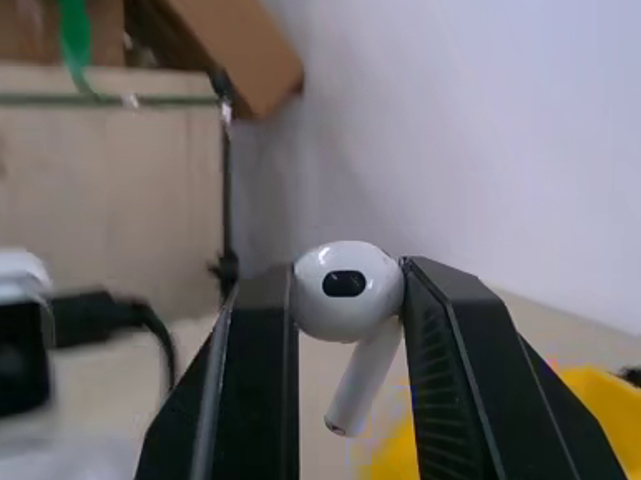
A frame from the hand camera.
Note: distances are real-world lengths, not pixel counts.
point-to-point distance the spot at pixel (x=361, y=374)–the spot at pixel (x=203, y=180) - 40.3 in
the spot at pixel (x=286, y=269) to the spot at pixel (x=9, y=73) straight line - 37.6 in
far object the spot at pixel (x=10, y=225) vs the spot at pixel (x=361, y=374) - the spot at pixel (x=10, y=225)
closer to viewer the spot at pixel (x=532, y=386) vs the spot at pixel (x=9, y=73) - the spot at pixel (x=532, y=386)
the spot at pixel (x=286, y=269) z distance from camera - 3.8 in
